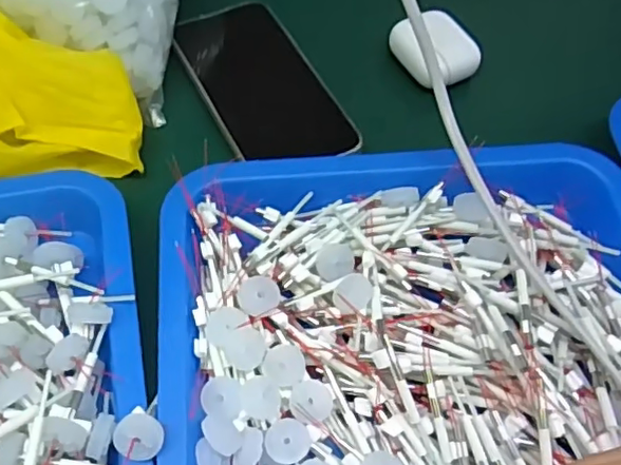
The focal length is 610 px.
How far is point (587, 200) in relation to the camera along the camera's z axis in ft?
1.171

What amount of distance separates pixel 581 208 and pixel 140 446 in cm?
27.1

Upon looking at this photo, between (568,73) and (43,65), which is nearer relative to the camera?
(43,65)

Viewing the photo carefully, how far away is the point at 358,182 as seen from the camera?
1.182ft

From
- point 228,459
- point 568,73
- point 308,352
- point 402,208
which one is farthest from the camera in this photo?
point 568,73

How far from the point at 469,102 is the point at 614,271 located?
158mm

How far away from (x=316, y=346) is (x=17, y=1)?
10.93 inches

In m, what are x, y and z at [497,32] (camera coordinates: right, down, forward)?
(0.135, -0.141, 0.475)

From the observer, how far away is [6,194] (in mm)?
344

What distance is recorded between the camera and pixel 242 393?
28.4 cm

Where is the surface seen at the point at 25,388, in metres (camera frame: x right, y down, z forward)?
(-0.128, 0.071, 0.262)

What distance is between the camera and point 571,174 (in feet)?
1.188

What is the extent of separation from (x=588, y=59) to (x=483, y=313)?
245mm

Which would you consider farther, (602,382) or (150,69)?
(150,69)

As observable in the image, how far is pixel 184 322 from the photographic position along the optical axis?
298 millimetres

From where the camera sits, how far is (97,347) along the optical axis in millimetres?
289

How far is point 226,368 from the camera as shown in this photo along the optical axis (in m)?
0.298

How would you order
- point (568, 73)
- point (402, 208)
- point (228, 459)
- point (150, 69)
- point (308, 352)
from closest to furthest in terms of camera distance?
point (228, 459) < point (308, 352) < point (402, 208) < point (150, 69) < point (568, 73)

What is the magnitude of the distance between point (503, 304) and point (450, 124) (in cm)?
10.0

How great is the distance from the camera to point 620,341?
300 mm

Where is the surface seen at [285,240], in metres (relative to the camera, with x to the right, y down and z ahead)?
(-0.014, 0.006, 0.333)

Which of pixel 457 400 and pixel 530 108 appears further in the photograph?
pixel 530 108

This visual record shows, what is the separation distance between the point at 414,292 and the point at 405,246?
32 millimetres
